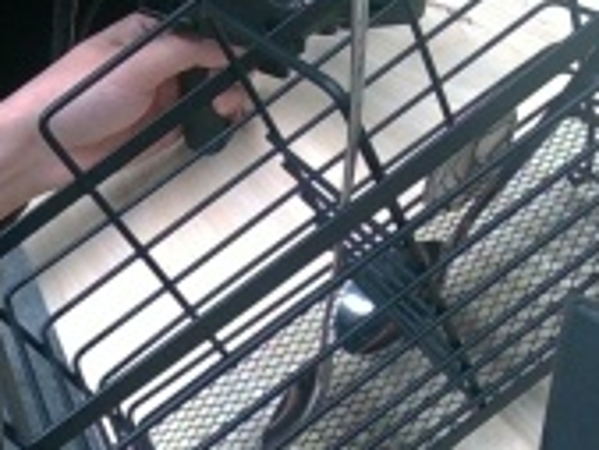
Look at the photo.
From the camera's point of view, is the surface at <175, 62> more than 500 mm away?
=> Nope.
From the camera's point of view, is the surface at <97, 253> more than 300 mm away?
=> Yep.
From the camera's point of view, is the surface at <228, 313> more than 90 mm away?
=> Yep.
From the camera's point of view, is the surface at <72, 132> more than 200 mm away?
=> Yep.
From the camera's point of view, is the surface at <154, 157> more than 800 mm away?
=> Nope.
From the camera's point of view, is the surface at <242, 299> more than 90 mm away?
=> Yep.
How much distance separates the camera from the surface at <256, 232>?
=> 369 mm.
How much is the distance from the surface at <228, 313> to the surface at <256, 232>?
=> 210 mm.
